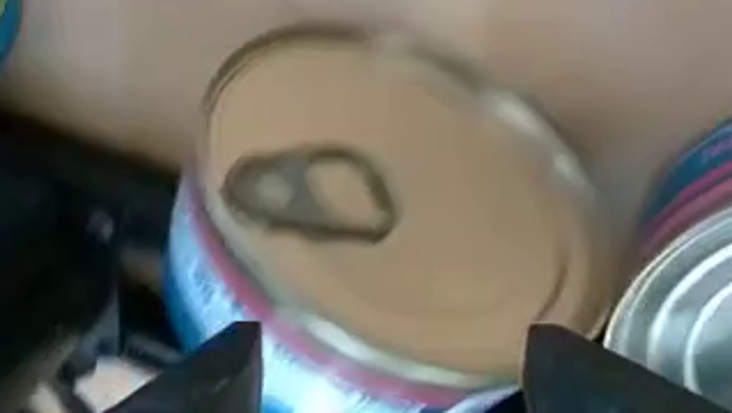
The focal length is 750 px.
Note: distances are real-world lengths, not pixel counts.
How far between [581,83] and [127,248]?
131mm

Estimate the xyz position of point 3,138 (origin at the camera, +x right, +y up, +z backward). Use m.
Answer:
(-0.108, 0.020, -0.212)

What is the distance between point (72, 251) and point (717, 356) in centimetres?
16.1

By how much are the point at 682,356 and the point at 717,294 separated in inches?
0.53

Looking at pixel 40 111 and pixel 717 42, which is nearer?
pixel 717 42

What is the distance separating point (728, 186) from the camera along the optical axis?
0.465ft

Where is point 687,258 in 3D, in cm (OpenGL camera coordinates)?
(5.8, -1.0, -13.9)

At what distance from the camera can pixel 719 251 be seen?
5.43 inches

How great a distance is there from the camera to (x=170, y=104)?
0.668ft

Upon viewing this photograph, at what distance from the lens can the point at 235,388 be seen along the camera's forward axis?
84 mm

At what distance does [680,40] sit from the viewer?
0.15 m

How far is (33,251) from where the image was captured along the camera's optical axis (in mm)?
191

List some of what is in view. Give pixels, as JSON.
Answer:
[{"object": "gold can", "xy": [382, 255]}]

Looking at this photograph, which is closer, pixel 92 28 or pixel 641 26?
pixel 641 26

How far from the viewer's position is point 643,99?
16.3 centimetres

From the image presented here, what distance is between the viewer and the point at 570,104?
169mm

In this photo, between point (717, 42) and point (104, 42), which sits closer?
point (717, 42)

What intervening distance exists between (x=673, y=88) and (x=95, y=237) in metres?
0.15
